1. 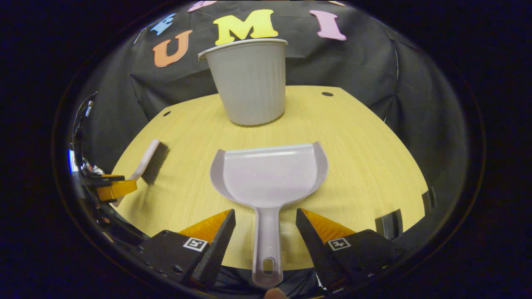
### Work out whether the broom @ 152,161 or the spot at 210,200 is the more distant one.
The broom @ 152,161, it's more distant.

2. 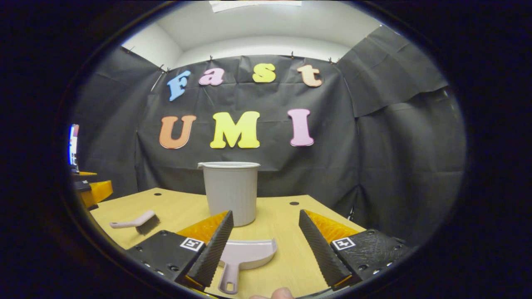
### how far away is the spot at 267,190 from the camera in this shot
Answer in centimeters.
About 76.3 centimetres from the camera.

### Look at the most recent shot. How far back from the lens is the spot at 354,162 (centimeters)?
Looks like 75.1 centimetres.

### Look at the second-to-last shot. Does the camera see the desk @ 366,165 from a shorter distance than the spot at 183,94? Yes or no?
yes

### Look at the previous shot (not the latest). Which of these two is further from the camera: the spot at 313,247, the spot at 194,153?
The spot at 194,153.

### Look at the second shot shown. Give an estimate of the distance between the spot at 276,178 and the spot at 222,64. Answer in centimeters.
That's roughly 104.7 centimetres.

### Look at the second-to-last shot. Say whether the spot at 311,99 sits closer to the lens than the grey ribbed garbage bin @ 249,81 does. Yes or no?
no

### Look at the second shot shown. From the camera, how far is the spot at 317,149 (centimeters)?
Maybe 76.3 centimetres.

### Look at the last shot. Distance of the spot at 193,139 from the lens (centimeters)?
I'd estimate 76.7 centimetres.

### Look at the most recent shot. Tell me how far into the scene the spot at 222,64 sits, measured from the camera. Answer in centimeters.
Maybe 76.8 centimetres.

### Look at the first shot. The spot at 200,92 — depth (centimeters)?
The spot at 200,92 sits about 58.7 centimetres away.

